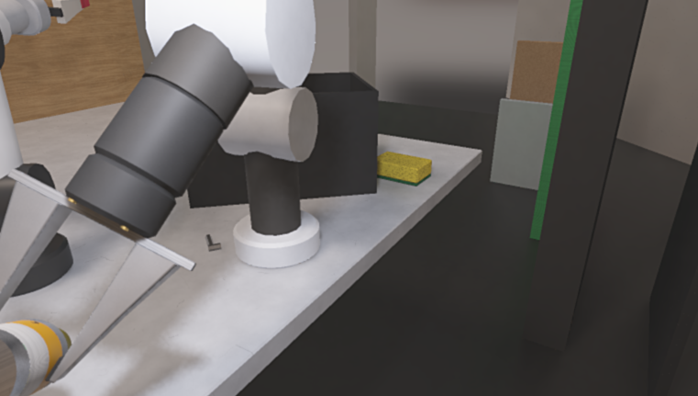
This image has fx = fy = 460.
the sponge at <404, 168> range from camera: 31.7 inches
less depth (the bottle at <11, 363> vs the surface at <309, 248>): the bottle at <11, 363>
the surface at <260, 265> distance to camera: 22.1 inches
the sponge at <404, 168> to the bottle at <11, 363> straight line: 25.3 inches
